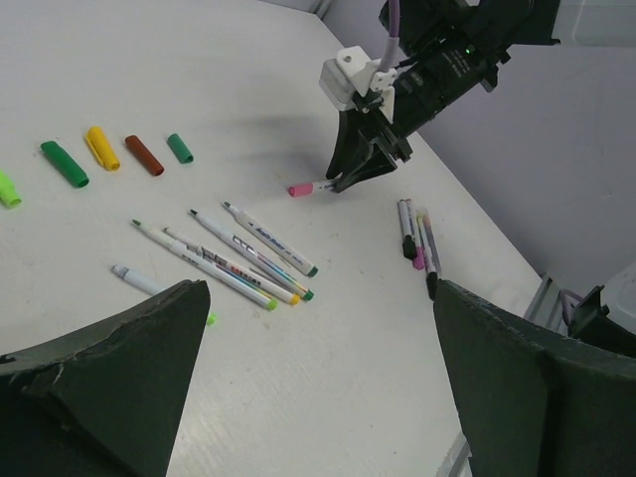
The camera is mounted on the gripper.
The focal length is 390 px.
### With respect to the gripper, is the dark green cap at [56, 154] located on the left or on the right?
left

### With respect to the gripper, is the pen at [155, 234] located on the left or on the right?
left

### distance camera the dark green cap at [56, 154]
11.8 in

